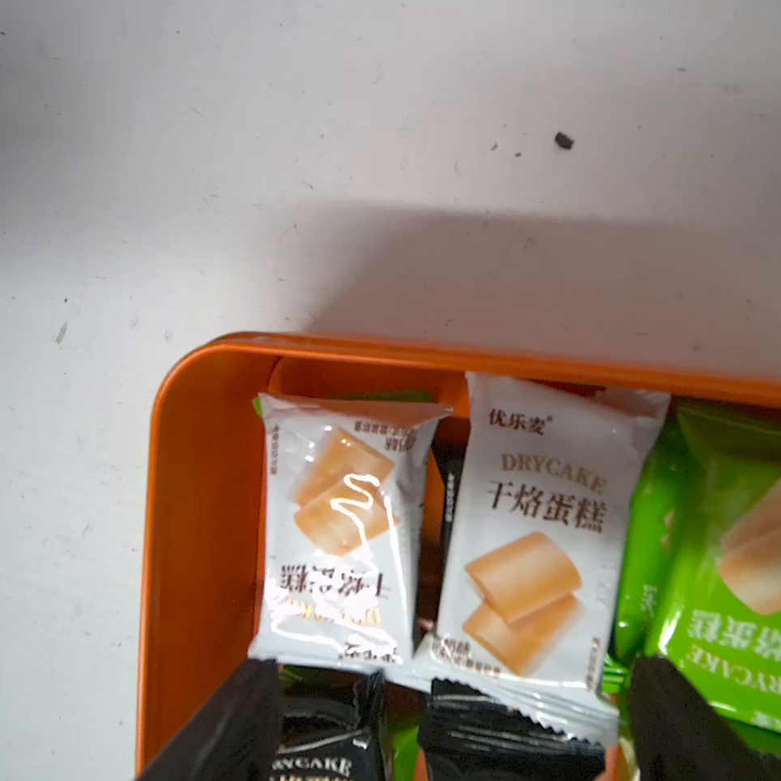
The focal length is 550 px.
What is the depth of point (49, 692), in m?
0.207
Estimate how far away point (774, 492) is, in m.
0.129
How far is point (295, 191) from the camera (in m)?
0.180
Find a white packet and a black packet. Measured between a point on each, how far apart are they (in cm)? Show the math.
White packet: at (347, 451), depth ≈ 14.0 cm
Black packet: at (509, 776), depth ≈ 14.3 cm
Gap across the image ≈ 9.0 cm
Depth gap = 14.3 - 14.0 = 0.3 cm
Straight-line distance = √(gap across the image² + depth gap²) = √(9.0² + 0.3²) = 9.0 cm
